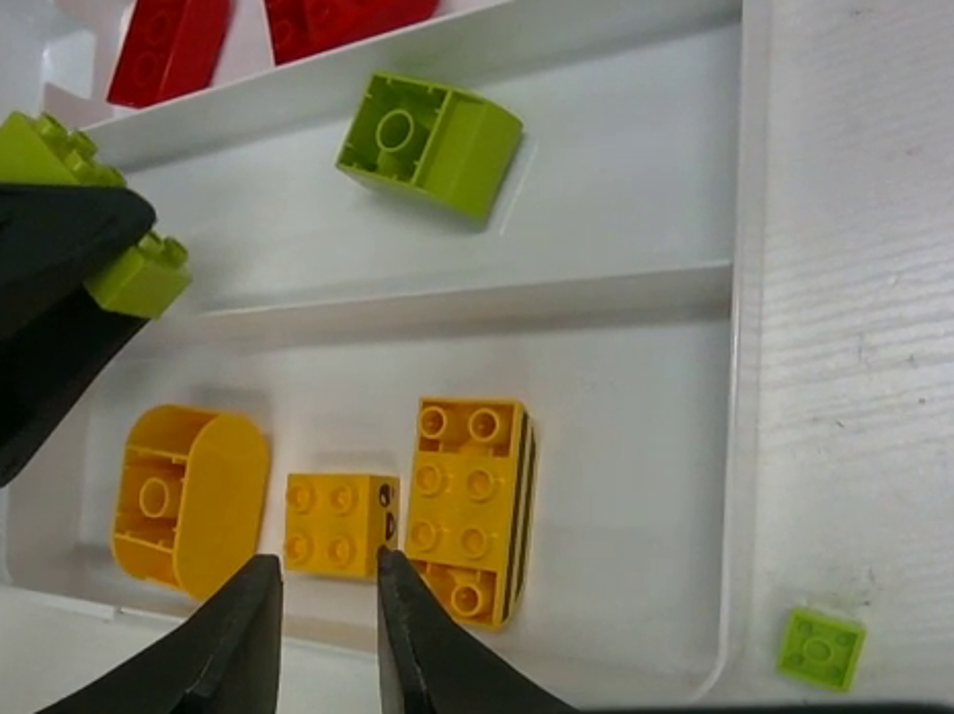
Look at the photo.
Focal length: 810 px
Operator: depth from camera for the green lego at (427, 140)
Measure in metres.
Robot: 0.246 m.
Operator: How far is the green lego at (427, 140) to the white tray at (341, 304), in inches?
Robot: 2.2 in.
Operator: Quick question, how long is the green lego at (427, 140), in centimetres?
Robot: 5.0 cm.
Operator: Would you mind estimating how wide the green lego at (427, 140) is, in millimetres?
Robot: 33 mm.
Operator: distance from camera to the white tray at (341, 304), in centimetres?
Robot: 24.8 cm.
